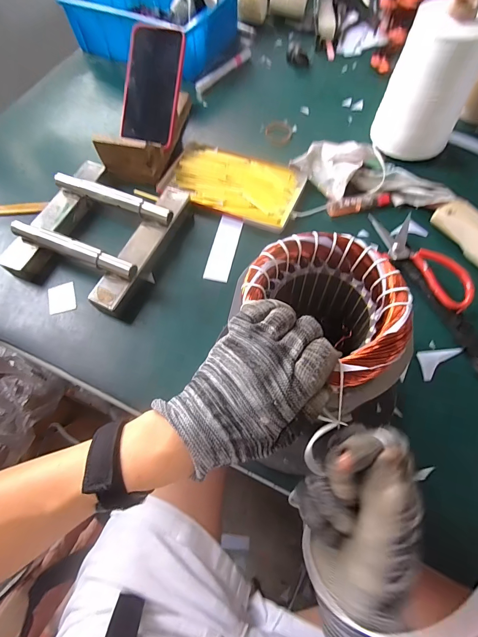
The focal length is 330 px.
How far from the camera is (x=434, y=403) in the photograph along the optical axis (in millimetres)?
357

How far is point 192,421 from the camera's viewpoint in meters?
0.220

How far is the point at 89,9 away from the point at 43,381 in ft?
2.293

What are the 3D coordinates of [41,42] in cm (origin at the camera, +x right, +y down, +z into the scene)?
(-77.5, -108.1, 130.3)

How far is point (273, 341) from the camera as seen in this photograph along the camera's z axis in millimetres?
217

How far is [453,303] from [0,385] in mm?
790

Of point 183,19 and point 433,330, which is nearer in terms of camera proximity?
point 433,330

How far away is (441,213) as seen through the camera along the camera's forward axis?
16.90 inches

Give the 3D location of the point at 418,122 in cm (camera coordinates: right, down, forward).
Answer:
(24.7, -27.0, 45.8)

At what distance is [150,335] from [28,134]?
56.3 centimetres

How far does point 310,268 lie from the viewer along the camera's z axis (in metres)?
0.300

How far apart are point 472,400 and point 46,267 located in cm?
53.4

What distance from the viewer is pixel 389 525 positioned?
185 mm

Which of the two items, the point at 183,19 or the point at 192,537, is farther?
the point at 183,19

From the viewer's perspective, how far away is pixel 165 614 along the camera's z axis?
1.271ft

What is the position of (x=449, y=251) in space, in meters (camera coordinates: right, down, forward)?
(0.273, -0.087, 0.432)

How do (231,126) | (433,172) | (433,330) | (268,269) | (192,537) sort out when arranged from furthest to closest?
(231,126)
(433,172)
(192,537)
(433,330)
(268,269)

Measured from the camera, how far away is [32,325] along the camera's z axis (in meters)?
0.409

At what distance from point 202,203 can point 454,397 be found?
39.7cm

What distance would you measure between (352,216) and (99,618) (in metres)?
0.599

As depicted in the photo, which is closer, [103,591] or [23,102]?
[103,591]

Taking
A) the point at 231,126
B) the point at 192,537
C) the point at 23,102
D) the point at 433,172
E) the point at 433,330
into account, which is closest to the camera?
the point at 433,330

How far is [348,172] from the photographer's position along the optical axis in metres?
0.465
